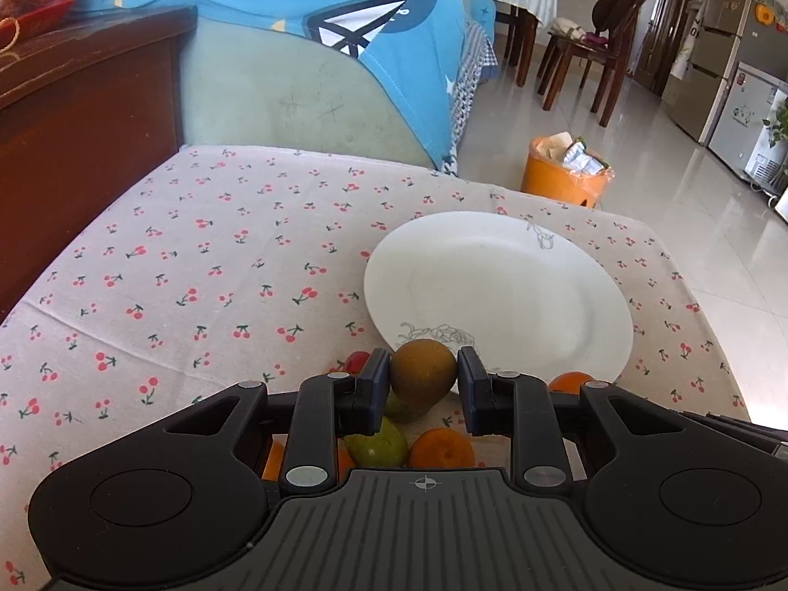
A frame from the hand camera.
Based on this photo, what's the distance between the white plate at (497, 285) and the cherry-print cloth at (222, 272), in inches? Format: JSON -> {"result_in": 8.2}
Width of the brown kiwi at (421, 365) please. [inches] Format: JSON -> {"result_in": 1.0}
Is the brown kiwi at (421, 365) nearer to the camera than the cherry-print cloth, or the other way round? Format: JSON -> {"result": "brown kiwi"}
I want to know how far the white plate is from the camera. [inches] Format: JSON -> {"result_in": 12.3}
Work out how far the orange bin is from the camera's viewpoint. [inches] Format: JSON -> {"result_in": 31.6}
